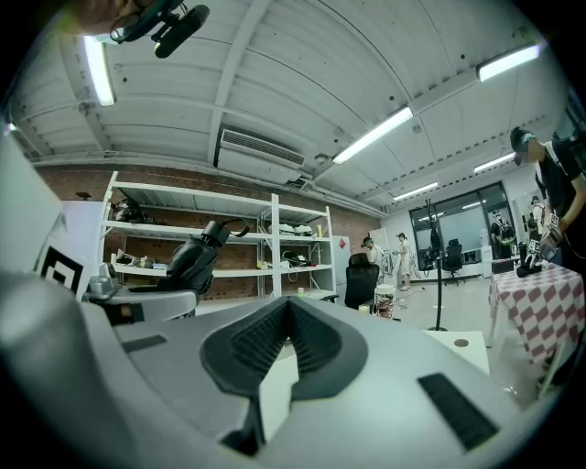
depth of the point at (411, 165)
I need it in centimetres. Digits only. 229.2
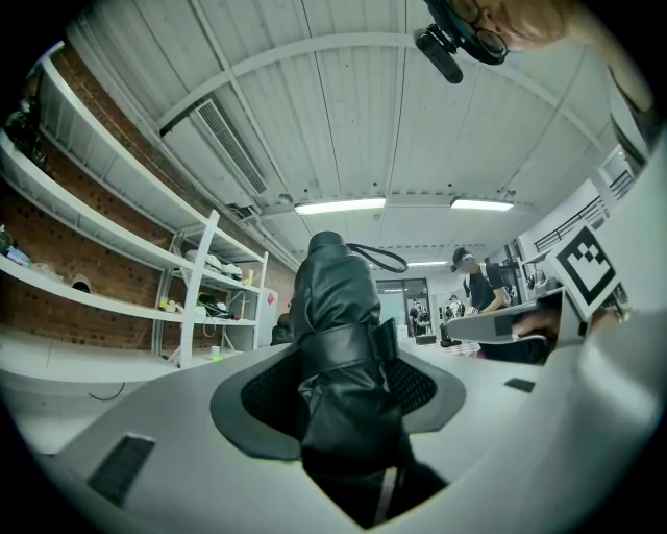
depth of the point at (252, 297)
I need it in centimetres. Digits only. 196.3
